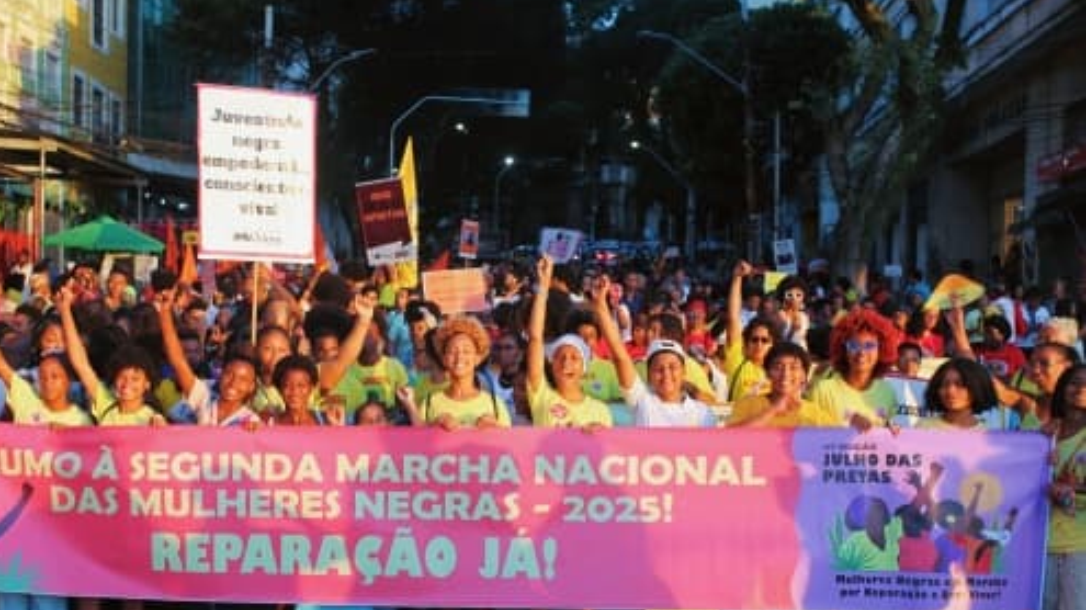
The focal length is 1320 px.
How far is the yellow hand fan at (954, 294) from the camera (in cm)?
885.9
